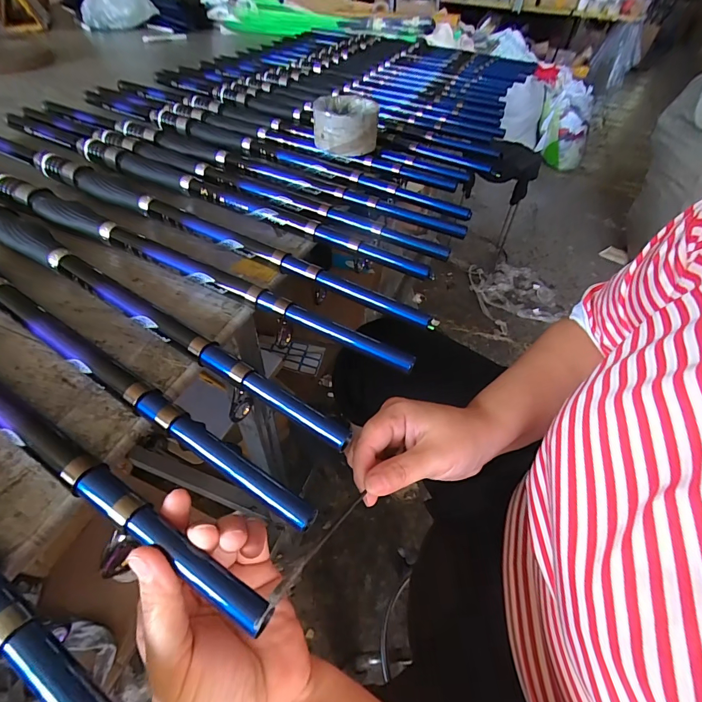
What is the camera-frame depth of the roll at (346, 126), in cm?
50.1
